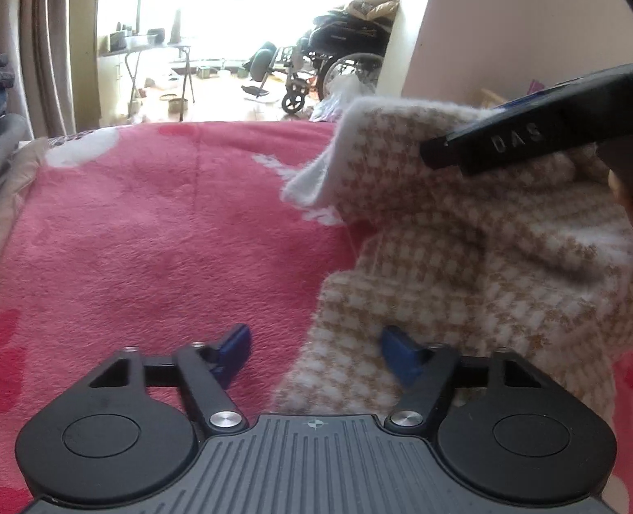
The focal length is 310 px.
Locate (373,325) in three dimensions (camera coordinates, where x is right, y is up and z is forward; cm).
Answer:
(2.6, -3.2, 13.7)

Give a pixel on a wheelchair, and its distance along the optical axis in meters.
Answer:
[340,56], 1.430 meters

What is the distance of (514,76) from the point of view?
109.0 centimetres

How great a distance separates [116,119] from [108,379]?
1.841m

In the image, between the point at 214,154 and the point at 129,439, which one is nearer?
the point at 129,439

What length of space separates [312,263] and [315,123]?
0.803ft

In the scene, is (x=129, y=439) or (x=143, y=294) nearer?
(x=129, y=439)

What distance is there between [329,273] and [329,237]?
0.111ft

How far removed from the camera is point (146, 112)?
1475mm

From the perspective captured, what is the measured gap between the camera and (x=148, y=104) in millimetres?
1575

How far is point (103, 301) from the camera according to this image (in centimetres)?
14.8

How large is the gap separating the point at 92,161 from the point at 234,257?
0.651 feet

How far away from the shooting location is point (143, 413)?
0.056 meters

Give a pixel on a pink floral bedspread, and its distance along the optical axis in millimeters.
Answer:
(152, 243), 185 millimeters

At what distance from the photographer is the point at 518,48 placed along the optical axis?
0.993 m

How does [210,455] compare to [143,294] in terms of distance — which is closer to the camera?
[210,455]

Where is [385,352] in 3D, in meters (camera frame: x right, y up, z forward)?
(0.029, -0.040, 0.121)

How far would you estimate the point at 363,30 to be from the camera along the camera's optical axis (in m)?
1.288

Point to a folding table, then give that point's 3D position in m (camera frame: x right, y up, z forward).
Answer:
(154, 46), at (-0.799, 1.042, 1.078)

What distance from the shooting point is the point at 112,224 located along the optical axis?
0.617ft

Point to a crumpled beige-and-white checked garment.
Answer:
[471, 252]
